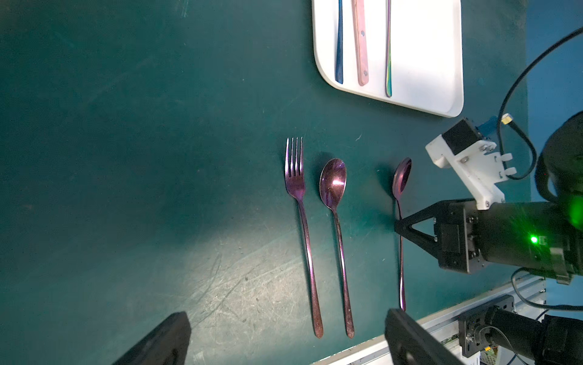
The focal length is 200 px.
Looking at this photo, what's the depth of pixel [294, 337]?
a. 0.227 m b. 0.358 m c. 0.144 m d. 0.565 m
a. 0.227 m
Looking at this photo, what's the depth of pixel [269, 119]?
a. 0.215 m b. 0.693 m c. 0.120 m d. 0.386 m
a. 0.215 m
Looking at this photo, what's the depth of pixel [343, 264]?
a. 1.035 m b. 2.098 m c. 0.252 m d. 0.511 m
c. 0.252 m
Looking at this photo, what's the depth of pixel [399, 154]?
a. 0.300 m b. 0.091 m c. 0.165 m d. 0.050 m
a. 0.300 m
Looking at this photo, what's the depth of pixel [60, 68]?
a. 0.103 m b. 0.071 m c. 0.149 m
c. 0.149 m
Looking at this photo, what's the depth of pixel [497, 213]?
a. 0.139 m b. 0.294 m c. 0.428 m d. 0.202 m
d. 0.202 m
